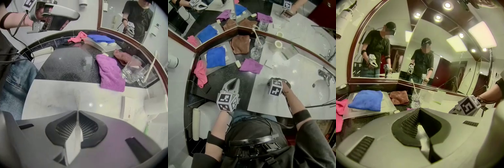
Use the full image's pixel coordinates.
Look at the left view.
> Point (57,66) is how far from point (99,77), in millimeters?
About 197 mm.
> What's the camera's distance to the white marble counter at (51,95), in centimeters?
I'd estimate 15.1 cm.
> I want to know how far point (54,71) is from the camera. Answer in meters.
Approximately 0.202 m.
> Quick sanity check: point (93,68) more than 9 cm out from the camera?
Yes
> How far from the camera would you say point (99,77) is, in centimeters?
Depth: 18.9 cm.
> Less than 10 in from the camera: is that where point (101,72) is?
Yes
